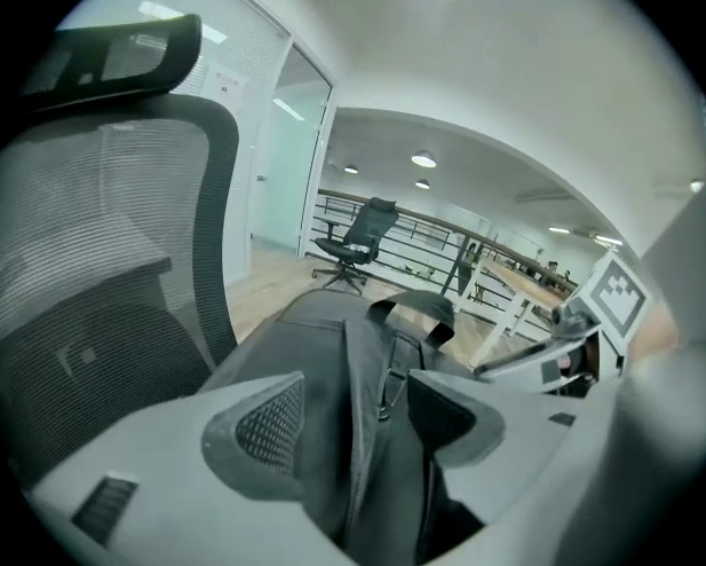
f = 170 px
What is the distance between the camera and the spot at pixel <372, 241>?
69.4 inches
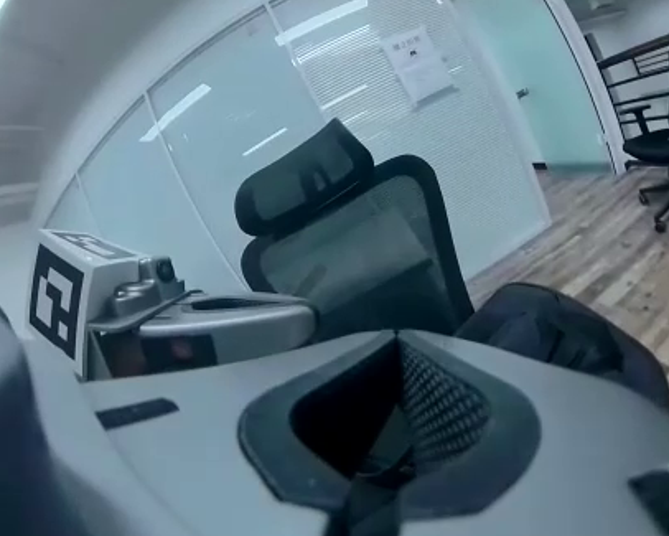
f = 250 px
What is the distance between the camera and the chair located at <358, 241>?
22.7 inches
